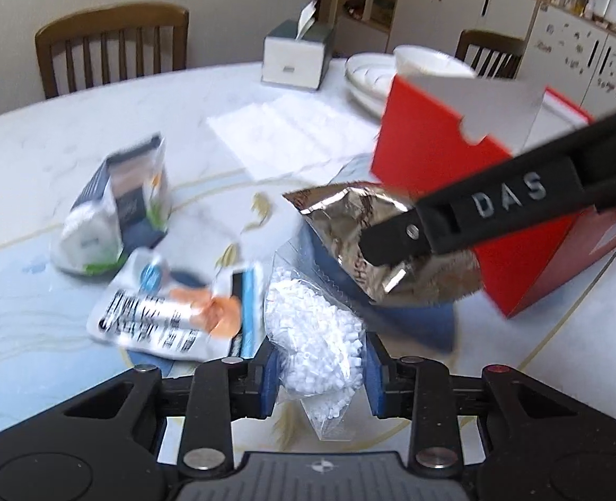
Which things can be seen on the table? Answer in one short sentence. The table holds a red box, a clear packet of white beads, several snack-like packets, a tissue box, a white napkin and some white dishes.
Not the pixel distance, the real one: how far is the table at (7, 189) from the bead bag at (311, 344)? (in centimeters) 37.2 cm.
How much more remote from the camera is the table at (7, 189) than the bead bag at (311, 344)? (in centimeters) 17.9 cm.
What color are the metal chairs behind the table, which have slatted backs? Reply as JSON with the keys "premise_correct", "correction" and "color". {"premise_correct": false, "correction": "The chairs look wooden, not metal.", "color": "brown"}
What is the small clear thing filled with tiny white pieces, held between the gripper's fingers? A clear plastic packet of white beads
